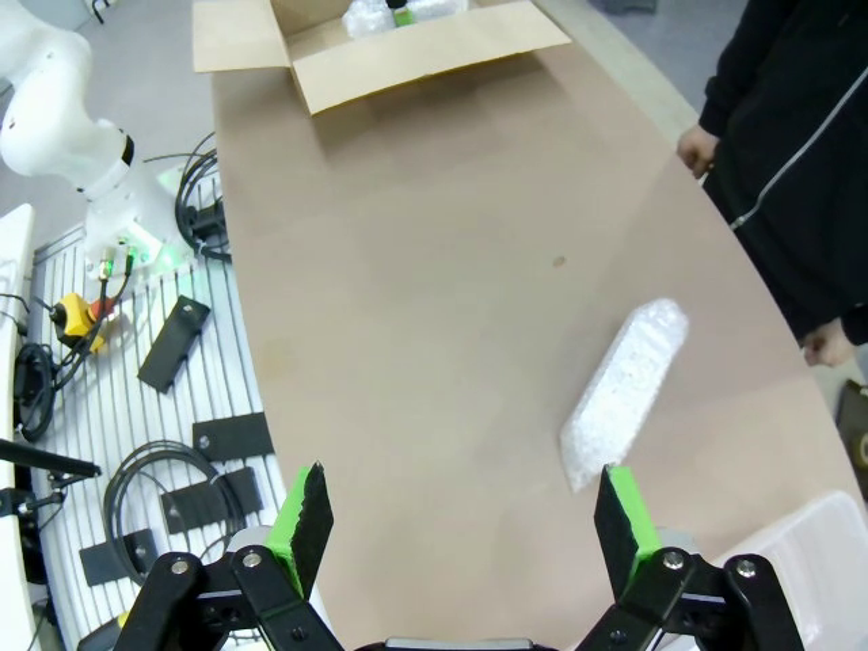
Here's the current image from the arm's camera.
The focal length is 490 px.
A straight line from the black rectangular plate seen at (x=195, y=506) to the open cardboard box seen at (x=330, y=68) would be 0.59 m long.
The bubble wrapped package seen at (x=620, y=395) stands 0.08 m high.
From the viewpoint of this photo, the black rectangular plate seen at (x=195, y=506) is 0.59 m away.
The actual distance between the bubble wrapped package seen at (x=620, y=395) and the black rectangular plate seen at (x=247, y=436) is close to 0.47 m.
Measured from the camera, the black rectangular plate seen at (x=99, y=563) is 0.55 m away.
